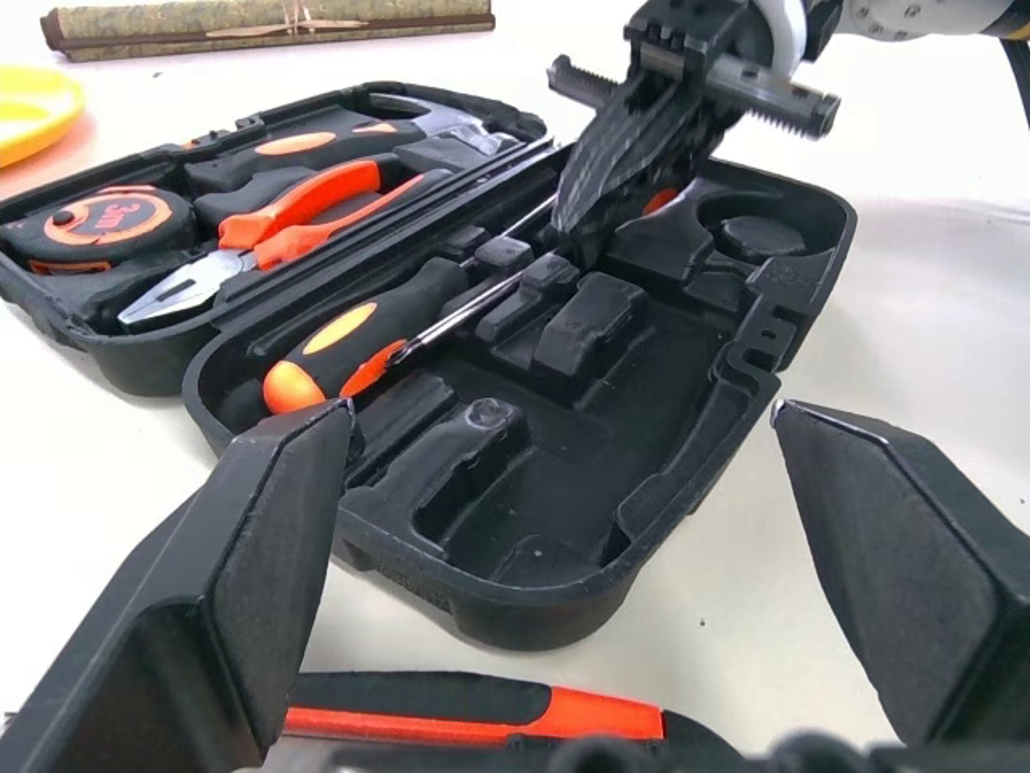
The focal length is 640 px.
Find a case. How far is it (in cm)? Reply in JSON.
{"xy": [531, 459], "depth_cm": 18.2}
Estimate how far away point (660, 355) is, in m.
0.22
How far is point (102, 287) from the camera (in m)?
0.21
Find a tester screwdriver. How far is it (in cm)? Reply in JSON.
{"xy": [338, 361], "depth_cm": 18.9}
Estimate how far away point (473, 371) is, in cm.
21.0
